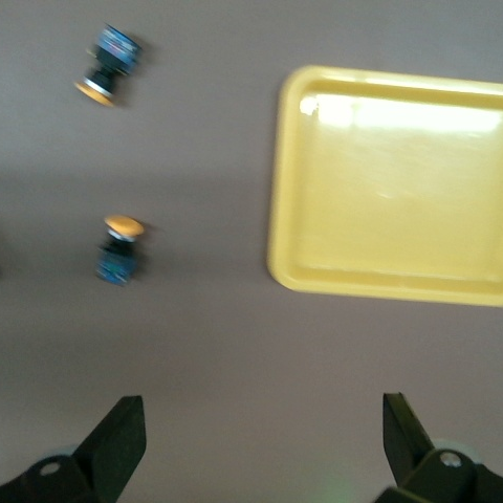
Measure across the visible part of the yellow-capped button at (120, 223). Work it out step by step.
Physical span: about 4.7 cm
Edges: (107, 217), (141, 234)
Span in pixels = sqrt((141 - 107)^2 + (234 - 217)^2) = 38 px
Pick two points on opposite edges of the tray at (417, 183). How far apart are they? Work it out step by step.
Physical span: about 26.2 cm
Edges: (410, 298), (431, 77)
Span in pixels = sqrt((431 - 410)^2 + (298 - 77)^2) = 222 px
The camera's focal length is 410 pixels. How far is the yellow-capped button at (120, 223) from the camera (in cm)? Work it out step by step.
Depth = focal length * physical span / span in pixels = 410 * 4.7 / 38 = 50.7 cm
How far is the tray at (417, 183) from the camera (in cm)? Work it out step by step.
Depth = focal length * physical span / span in pixels = 410 * 26.2 / 222 = 48.4 cm
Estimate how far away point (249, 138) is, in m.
0.490
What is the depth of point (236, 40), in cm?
46.0
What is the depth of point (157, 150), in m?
0.495
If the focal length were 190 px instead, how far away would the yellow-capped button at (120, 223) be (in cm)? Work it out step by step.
Depth = focal length * physical span / span in pixels = 190 * 4.7 / 38 = 23.5 cm
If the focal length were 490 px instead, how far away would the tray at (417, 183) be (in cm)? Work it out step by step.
Depth = focal length * physical span / span in pixels = 490 * 26.2 / 222 = 57.8 cm
